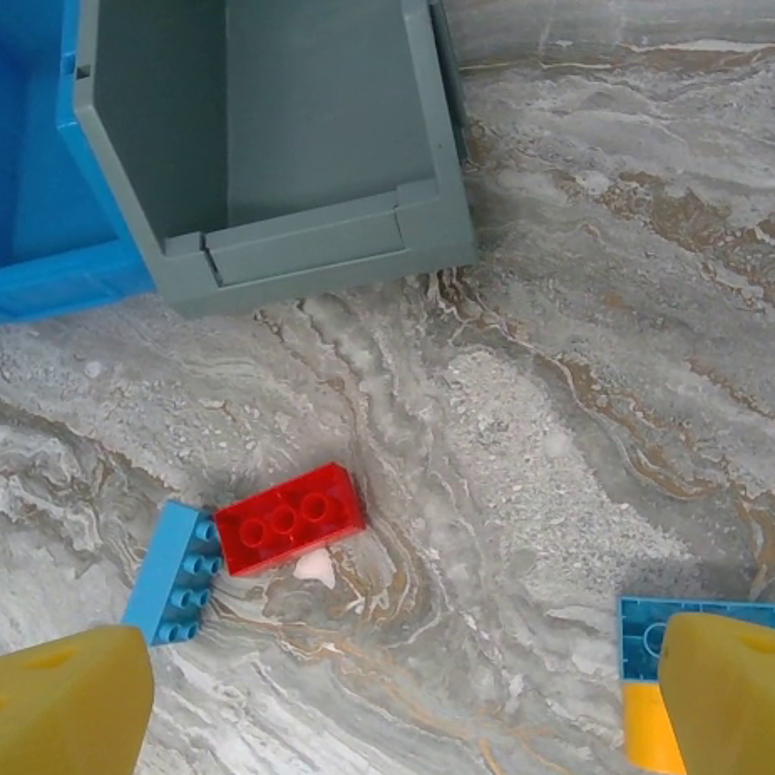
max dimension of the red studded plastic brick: 6.6 centimeters.
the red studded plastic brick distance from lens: 29.9 centimeters.
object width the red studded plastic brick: 3.1 centimeters.
